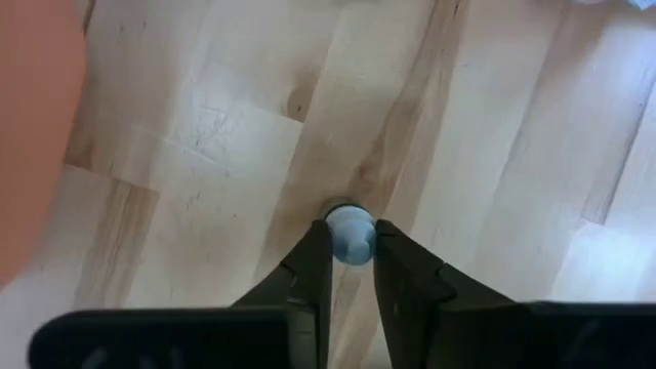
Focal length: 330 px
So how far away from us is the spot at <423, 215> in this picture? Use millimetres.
142
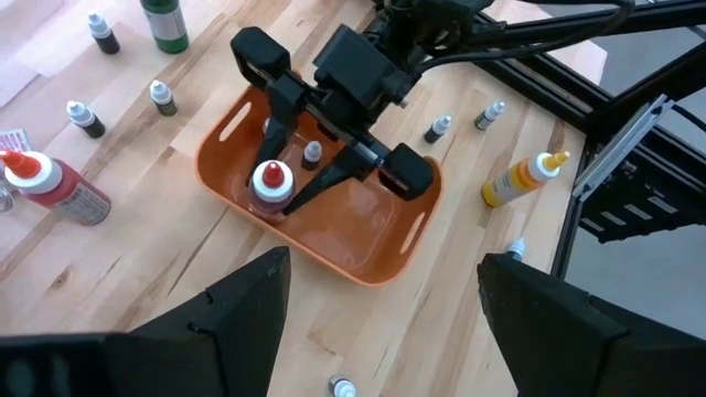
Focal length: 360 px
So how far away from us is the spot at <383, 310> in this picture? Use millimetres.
371
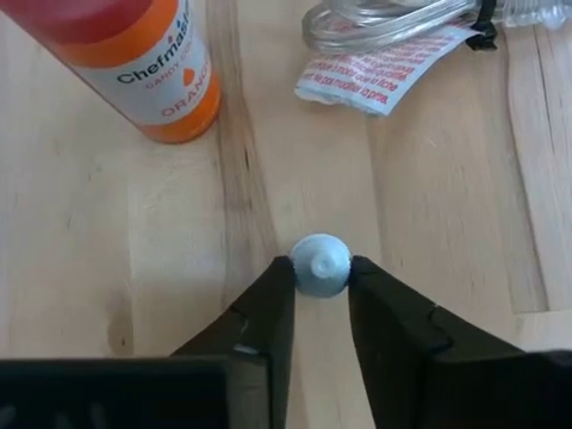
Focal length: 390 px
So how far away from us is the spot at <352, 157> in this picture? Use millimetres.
141
